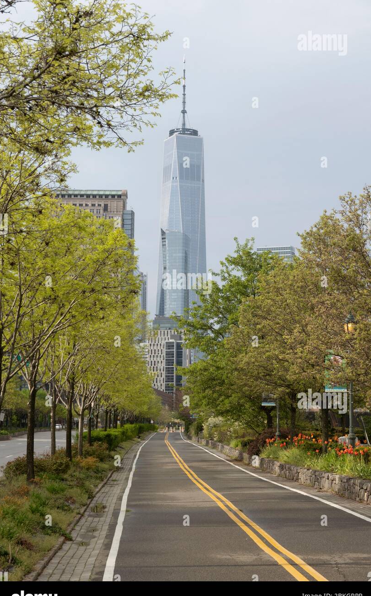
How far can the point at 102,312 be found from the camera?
1908 centimetres

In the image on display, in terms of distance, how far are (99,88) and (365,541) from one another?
28.7 ft

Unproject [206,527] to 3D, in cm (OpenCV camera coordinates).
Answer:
(43, 475, 1318)

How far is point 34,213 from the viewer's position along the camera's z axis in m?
11.3

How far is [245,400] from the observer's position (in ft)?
123

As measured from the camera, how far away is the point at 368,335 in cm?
1737

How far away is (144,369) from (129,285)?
4044 centimetres

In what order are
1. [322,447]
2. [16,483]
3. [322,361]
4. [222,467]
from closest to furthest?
[16,483] < [322,361] < [322,447] < [222,467]

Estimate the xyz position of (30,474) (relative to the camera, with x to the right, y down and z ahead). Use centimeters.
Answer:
(-429, 489, 1767)

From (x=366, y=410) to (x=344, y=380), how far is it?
33808 mm

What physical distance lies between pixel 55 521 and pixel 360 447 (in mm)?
12339

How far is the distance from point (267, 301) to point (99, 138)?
1815cm

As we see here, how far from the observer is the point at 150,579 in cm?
862

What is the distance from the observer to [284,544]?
1108 cm

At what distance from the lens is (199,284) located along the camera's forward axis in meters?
44.7

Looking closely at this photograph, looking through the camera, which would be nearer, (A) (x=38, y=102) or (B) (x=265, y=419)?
(A) (x=38, y=102)

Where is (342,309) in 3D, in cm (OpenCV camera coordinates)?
(467, 33, 1897)

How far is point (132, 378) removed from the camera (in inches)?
1609

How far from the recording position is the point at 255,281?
4022 centimetres

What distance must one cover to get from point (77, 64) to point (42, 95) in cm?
66

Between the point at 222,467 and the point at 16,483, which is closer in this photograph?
the point at 16,483

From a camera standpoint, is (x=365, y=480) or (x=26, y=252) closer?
(x=26, y=252)

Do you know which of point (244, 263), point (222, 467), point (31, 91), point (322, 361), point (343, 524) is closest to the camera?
point (31, 91)
